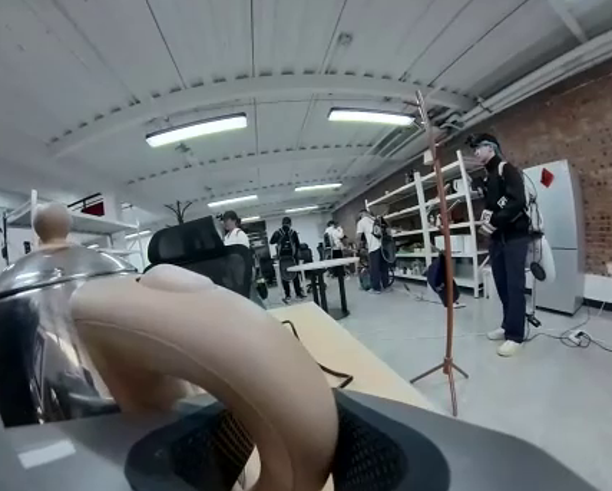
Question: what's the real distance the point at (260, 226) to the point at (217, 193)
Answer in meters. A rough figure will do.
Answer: The distance separating the point at (260, 226) and the point at (217, 193) is roughly 1.2 meters.

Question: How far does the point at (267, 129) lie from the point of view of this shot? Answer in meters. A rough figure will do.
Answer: The camera depth at the point at (267, 129) is 3.1 meters.

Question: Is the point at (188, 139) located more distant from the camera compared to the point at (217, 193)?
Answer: nope

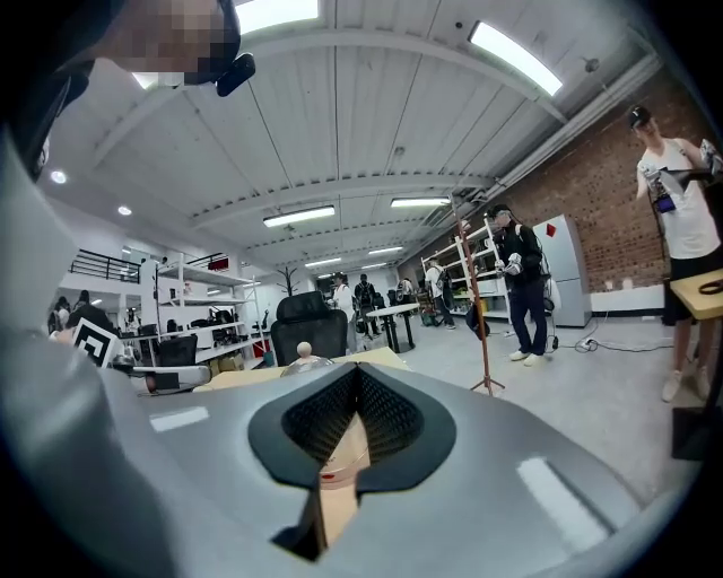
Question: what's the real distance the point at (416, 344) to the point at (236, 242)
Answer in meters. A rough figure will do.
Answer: The distance separating the point at (416, 344) and the point at (236, 242) is roughly 4.3 meters.

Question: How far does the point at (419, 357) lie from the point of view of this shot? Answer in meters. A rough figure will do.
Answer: The camera depth at the point at (419, 357) is 2.3 meters.

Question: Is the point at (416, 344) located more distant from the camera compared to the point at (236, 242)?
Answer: nope

